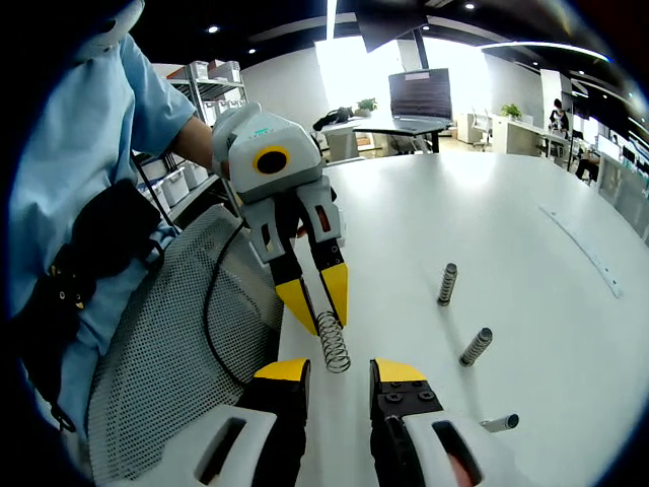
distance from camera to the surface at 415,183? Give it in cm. 49.5 cm
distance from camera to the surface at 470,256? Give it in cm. 27.7 cm
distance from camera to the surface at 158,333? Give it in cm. 15.6 cm
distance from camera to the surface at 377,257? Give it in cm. 31.8 cm
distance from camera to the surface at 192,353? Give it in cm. 17.6 cm
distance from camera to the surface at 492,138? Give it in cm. 238.7 cm
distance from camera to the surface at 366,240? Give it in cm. 35.3 cm
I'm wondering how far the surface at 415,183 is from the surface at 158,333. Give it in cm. 57.8 cm
